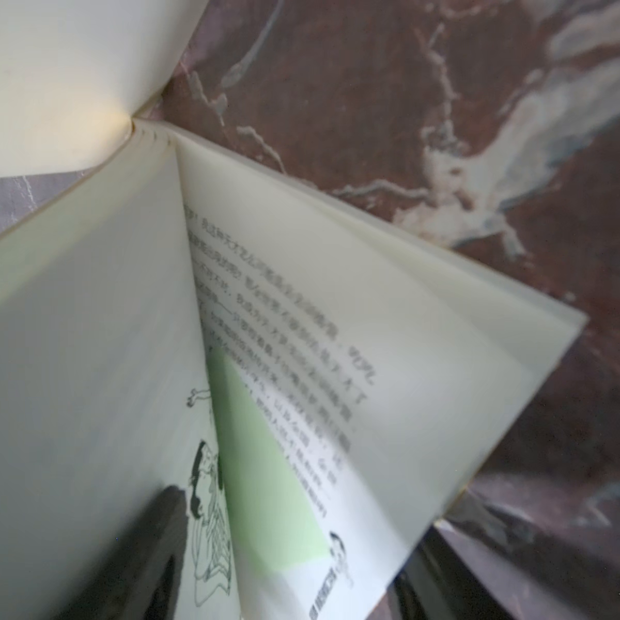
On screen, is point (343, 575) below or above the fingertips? Below.
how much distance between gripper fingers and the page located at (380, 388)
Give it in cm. 4.0cm.
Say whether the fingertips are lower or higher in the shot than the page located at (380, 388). Lower.
